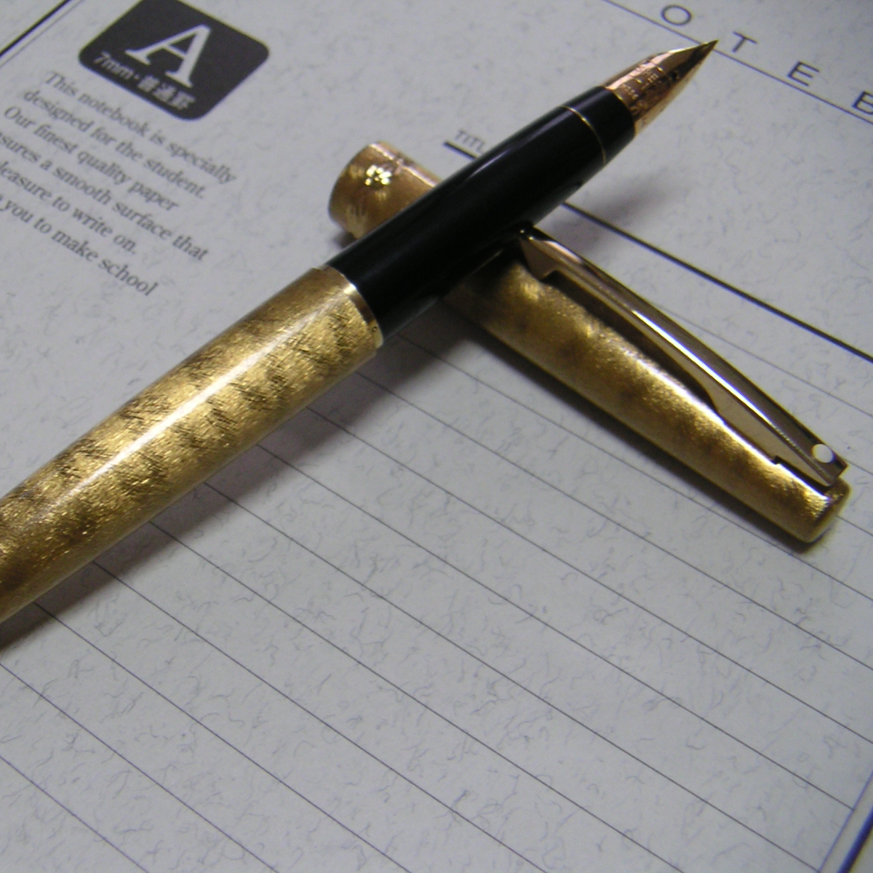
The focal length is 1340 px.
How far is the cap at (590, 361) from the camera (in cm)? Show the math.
Edges: (347, 163), (845, 504)
True size ≈ 6.4 cm
Size in pixels = √((845 - 347)² + (504 - 163)²) = 604 px
Depth = focal length × true size / size in pixels = 1340 × 6.4 / 604 = 14.2 cm
